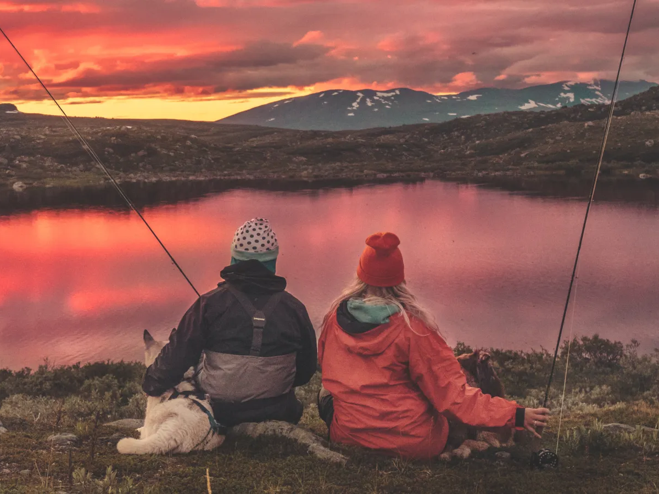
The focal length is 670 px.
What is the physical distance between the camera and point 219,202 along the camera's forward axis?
49.6 metres

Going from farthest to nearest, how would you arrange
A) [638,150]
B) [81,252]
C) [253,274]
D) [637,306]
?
[638,150]
[81,252]
[637,306]
[253,274]

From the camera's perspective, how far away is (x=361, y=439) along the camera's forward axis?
4978 mm

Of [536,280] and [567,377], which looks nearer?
[567,377]

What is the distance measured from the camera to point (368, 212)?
143 ft

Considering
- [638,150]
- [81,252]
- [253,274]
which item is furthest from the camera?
[638,150]

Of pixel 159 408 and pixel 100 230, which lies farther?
pixel 100 230

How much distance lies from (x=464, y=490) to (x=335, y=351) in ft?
4.10

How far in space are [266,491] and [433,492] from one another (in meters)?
1.10

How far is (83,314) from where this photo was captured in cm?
2050

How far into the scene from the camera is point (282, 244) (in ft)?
109

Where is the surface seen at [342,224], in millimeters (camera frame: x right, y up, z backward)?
(742, 1269, -38253)

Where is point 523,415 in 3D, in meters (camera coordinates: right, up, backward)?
(1.27, -1.11, -4.49)

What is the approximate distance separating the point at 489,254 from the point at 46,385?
22.5m

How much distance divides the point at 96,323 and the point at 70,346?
2.25 meters

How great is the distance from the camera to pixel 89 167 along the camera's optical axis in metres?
76.0

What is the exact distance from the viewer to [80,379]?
1235cm

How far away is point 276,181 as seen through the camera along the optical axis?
69.6 metres

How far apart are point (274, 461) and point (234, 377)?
683 mm

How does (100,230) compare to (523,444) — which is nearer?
(523,444)

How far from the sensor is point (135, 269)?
27.8 meters

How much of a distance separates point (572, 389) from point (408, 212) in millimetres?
32119

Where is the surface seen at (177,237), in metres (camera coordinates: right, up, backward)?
(-7.99, 0.50, -34.68)
